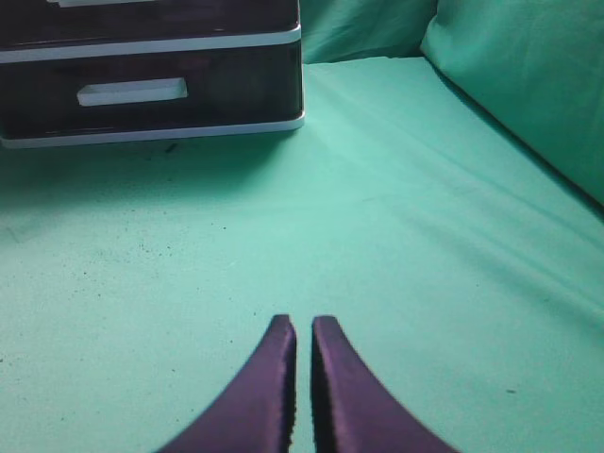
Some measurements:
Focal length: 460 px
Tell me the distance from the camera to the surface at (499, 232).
The depth is 33 centimeters.
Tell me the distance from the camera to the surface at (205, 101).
The depth is 43 centimeters.
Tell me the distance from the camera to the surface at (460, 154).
The depth is 41 centimeters.
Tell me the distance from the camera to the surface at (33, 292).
The depth is 31 centimeters.
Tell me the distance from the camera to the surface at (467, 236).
The depth is 33 centimeters.
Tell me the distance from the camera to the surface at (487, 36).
The depth is 46 centimeters.
